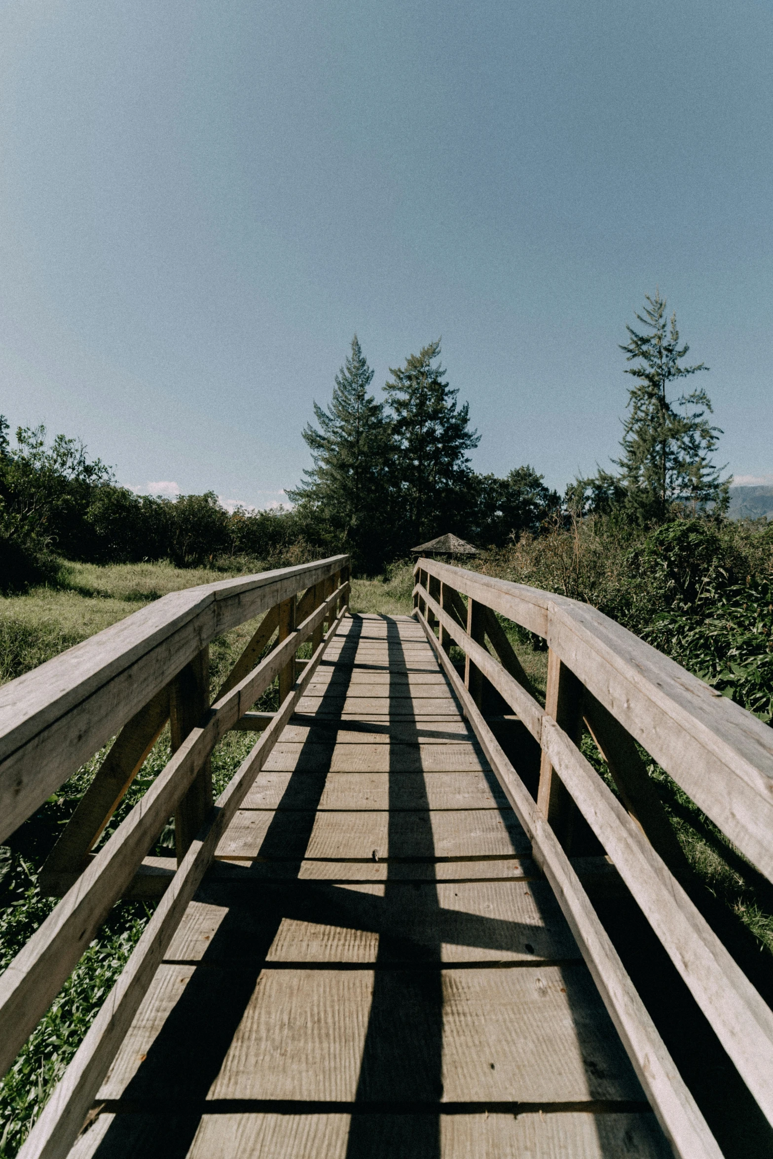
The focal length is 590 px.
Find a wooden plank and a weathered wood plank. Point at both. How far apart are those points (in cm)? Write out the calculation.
Wooden plank: pixel (409, 1026), depth ≈ 158.1 cm
Weathered wood plank: pixel (373, 921), depth ≈ 194.5 cm
Difference in the image plane ≈ 12.6 cm
Depth difference = 194.5 - 158.1 = 36.4 cm
Distance = sqrt(difference in the image plane^2 + depth difference^2) = sqrt(12.6^2 + 36.4^2) = 38.5 cm
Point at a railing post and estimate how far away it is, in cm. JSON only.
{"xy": [181, 727], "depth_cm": 192.8}
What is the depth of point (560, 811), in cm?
209.2
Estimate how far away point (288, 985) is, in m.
1.700
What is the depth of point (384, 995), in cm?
167.6
